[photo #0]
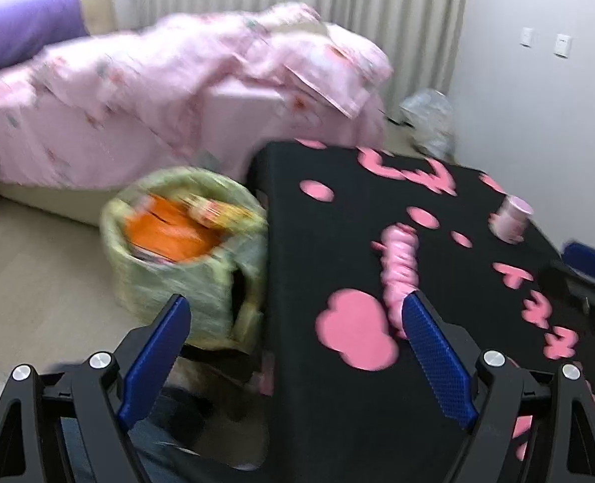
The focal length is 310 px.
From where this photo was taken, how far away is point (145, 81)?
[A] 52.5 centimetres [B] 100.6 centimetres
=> A
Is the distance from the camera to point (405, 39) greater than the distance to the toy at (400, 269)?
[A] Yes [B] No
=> A
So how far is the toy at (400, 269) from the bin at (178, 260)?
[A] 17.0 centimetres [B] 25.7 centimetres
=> B
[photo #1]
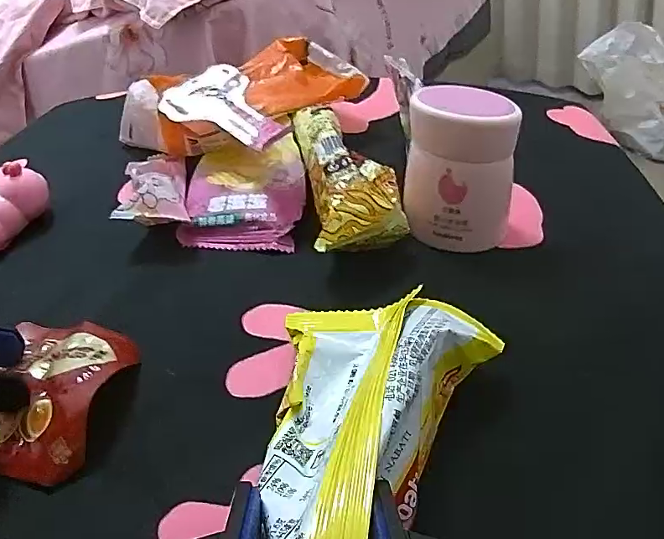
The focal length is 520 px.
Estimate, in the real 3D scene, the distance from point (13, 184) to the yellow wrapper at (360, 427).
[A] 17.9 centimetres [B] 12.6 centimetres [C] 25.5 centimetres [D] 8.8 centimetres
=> C
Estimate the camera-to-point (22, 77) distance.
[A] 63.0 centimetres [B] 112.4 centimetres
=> A
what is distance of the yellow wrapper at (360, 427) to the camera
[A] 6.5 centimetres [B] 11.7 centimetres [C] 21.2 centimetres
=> B
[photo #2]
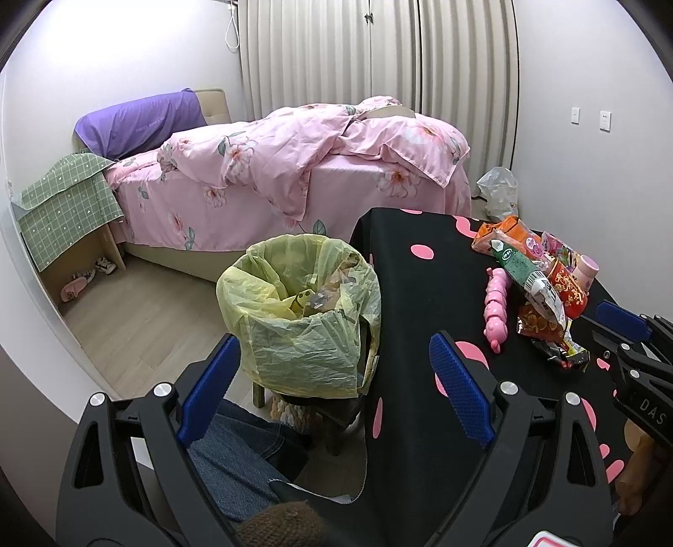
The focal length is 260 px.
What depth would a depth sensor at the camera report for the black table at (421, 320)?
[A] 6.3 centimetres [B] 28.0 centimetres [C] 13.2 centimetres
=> B
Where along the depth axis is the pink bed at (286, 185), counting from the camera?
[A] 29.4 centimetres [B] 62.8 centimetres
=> B
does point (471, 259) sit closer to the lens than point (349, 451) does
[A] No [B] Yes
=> B
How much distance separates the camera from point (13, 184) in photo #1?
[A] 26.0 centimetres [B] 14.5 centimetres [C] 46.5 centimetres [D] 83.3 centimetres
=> A
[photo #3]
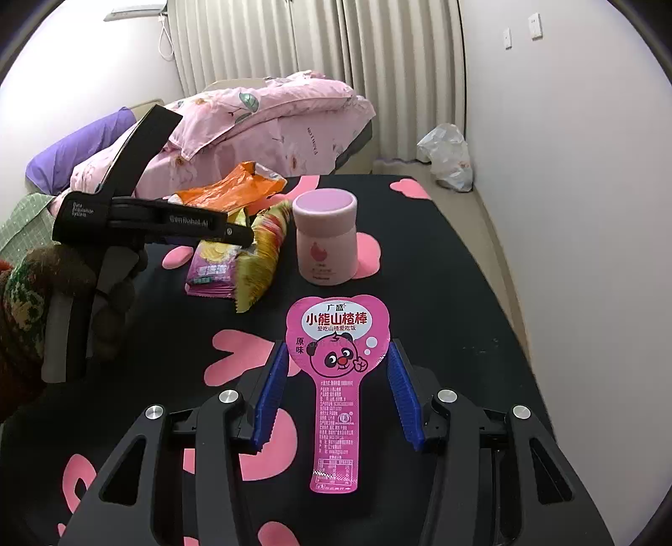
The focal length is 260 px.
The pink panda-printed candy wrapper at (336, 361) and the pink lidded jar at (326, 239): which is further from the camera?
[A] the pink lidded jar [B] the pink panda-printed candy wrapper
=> A
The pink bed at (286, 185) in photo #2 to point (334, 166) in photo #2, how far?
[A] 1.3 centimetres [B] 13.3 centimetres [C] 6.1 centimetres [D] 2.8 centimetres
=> B
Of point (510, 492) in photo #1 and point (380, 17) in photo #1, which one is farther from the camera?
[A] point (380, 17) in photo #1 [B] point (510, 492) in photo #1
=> A
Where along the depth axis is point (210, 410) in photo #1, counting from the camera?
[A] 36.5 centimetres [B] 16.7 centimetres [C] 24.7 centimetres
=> B
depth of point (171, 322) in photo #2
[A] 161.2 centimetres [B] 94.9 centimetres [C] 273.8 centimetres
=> B
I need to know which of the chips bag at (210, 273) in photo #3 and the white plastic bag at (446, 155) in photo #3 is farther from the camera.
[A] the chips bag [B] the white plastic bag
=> B
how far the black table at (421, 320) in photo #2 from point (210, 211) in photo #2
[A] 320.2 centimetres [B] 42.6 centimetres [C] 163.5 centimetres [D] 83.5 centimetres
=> D
